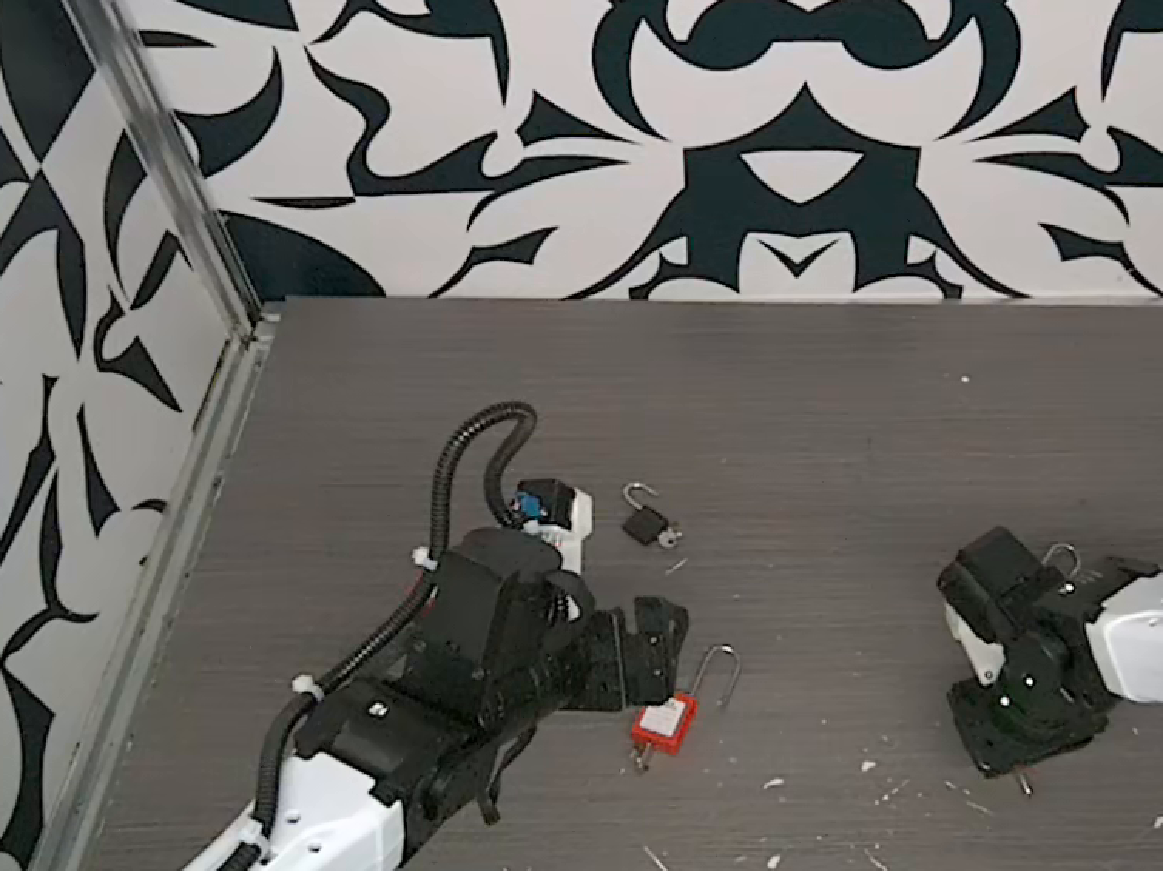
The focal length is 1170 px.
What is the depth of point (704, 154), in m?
1.153
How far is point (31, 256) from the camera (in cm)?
93.0
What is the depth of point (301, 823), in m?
0.525
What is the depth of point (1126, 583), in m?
0.683
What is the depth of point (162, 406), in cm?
115.7
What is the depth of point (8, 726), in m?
0.910
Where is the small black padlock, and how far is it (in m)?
(645, 523), 1.066 m
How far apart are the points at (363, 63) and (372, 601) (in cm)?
63.4
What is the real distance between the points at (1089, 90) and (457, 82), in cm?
59.5
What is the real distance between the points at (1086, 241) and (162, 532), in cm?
97.7
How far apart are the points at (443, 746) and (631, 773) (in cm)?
36.2
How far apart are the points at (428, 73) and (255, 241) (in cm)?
30.0
